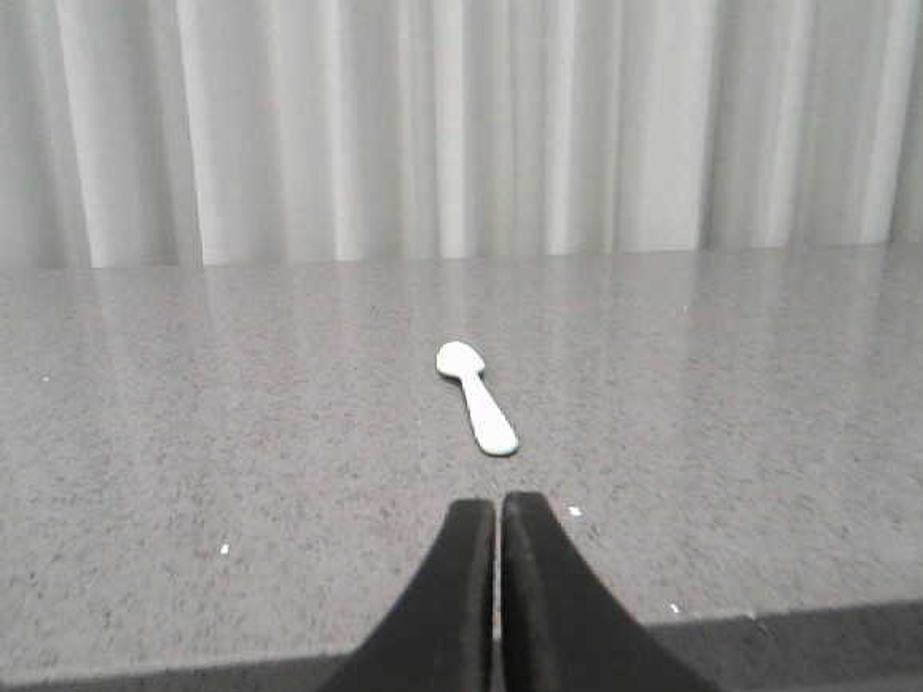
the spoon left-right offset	Left: 2 cm.
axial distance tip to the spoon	40 cm.
